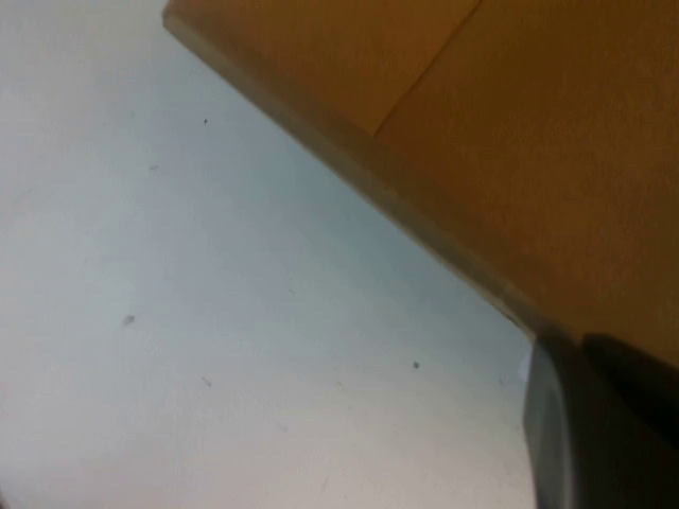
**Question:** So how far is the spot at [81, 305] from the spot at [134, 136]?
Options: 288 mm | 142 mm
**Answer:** 142 mm

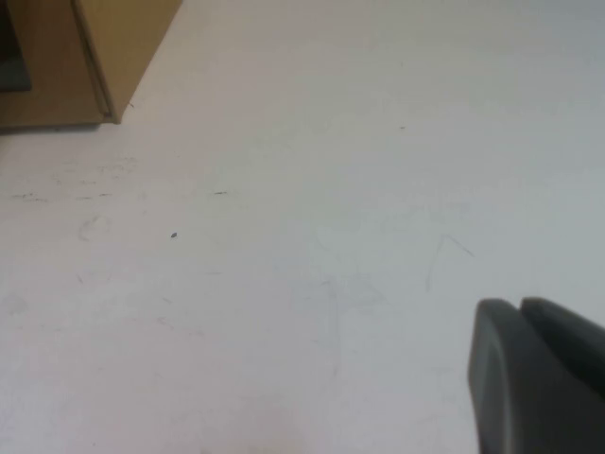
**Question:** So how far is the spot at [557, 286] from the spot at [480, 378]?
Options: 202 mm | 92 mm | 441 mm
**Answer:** 202 mm

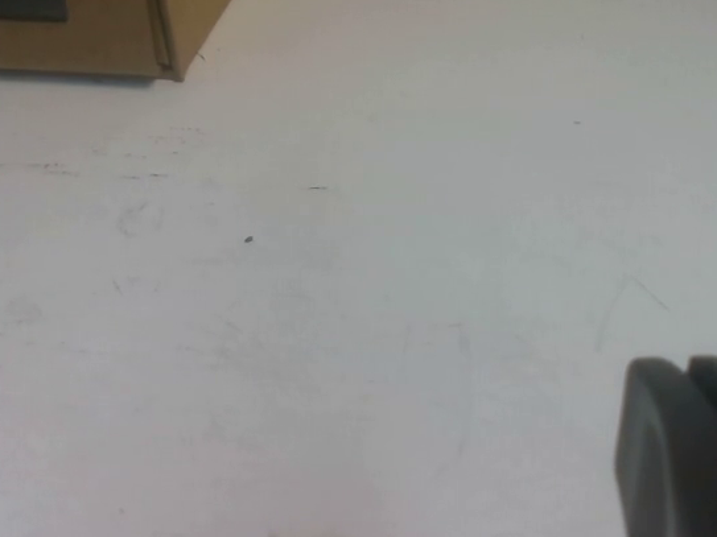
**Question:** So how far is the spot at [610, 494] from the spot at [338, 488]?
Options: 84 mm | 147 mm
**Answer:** 84 mm

